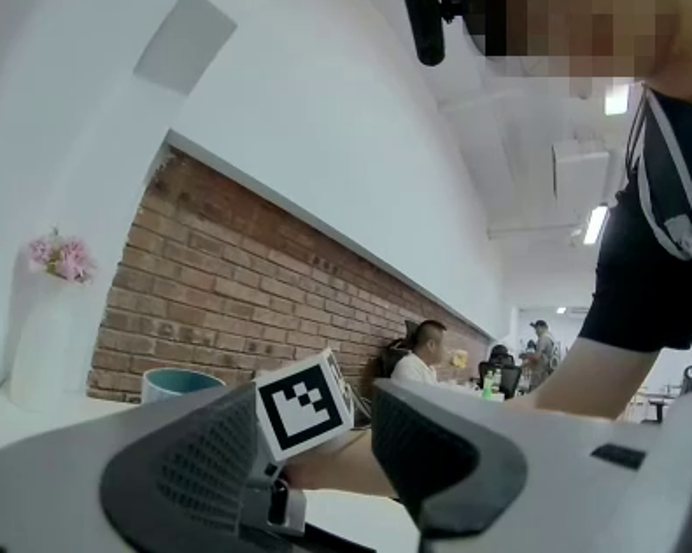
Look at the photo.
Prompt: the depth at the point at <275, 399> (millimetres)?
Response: 177 mm

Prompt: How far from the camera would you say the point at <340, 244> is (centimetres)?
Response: 121.7 cm

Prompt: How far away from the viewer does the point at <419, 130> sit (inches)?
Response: 64.8 in

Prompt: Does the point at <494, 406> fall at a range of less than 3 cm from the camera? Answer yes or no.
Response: No

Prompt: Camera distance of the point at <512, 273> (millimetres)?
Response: 4408 mm

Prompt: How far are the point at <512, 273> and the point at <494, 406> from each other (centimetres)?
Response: 523.6 cm

